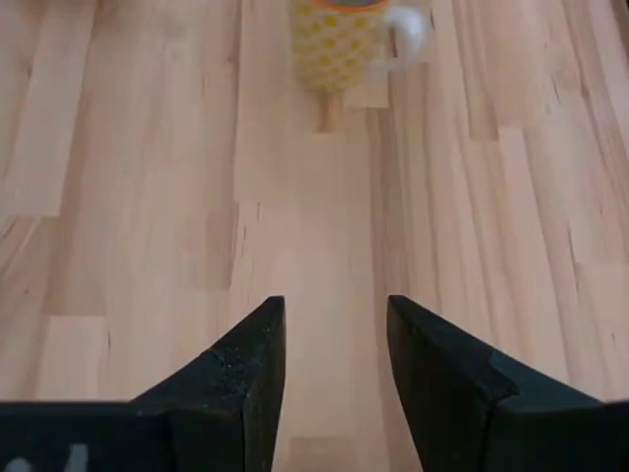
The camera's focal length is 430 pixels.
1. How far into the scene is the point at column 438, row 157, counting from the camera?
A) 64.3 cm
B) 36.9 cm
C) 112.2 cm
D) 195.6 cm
B) 36.9 cm
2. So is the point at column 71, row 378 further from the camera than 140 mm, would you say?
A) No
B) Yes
B) Yes
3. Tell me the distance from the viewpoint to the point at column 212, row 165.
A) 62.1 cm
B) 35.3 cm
B) 35.3 cm
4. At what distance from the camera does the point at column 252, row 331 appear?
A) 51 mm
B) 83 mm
B) 83 mm
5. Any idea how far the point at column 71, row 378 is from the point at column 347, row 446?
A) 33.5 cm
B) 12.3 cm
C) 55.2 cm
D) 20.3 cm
D) 20.3 cm
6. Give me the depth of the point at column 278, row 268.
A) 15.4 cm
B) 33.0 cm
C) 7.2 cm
B) 33.0 cm
